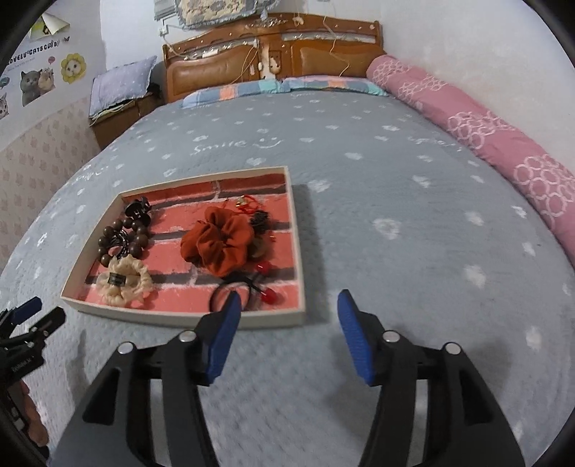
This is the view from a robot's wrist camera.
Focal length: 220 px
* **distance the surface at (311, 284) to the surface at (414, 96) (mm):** 1091
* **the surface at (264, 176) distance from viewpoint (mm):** 345
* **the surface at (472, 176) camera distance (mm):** 372
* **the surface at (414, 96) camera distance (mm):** 786
